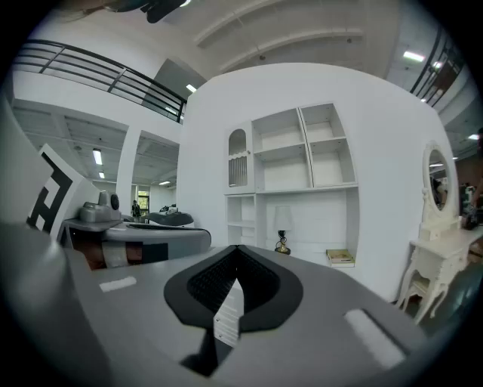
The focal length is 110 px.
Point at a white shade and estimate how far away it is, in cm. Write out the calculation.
Pixel: (282, 222)
Edge pixels: (283, 206), (283, 230)
Size in the image = 230 - 206 = 24 px
Actual size ≈ 17.3 cm
Depth = focal length * actual size / size in the image = 110 * 17.3 / 24 = 79.3 cm
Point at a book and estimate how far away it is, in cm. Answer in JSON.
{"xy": [337, 257], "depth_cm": 56.9}
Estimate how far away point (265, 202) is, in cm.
102.0
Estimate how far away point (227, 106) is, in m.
1.395
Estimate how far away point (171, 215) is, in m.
1.143
